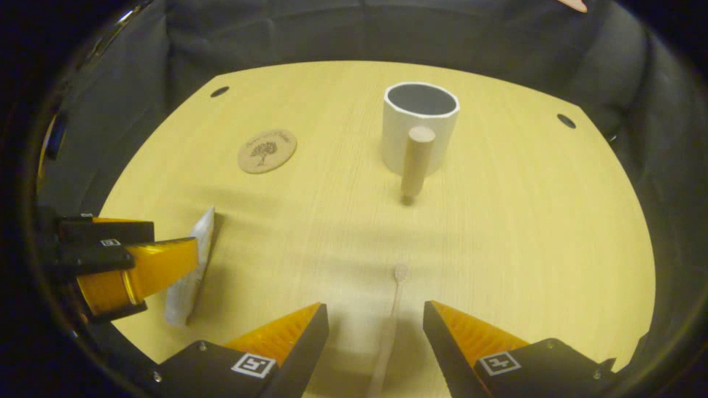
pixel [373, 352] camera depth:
163 millimeters
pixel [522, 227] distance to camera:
217 millimeters
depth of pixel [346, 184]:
272 millimeters
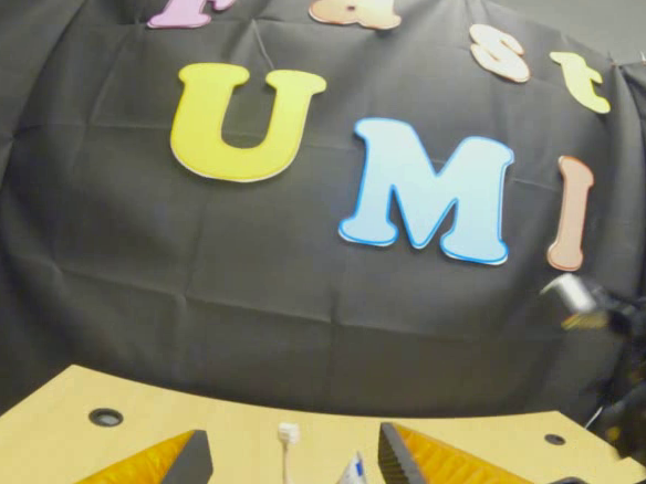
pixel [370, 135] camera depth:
807 millimeters
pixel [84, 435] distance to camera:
366 millimeters
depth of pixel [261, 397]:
760 millimeters
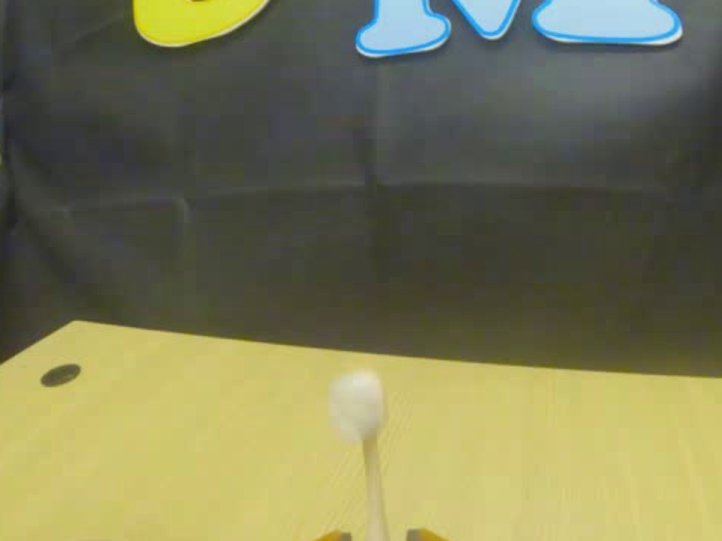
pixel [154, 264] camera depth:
711 millimeters
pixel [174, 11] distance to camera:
605 millimeters
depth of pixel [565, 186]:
465 millimeters
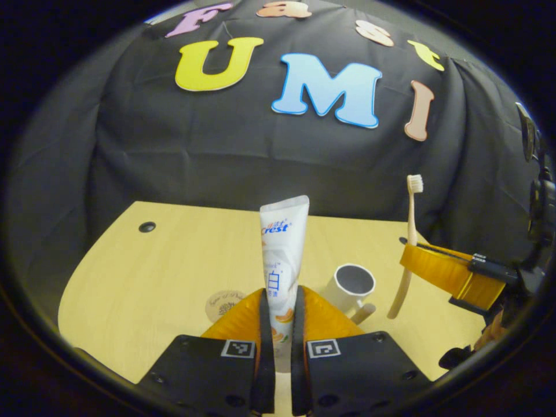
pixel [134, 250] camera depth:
375 millimeters
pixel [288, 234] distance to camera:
112 millimeters
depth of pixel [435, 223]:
837 millimeters
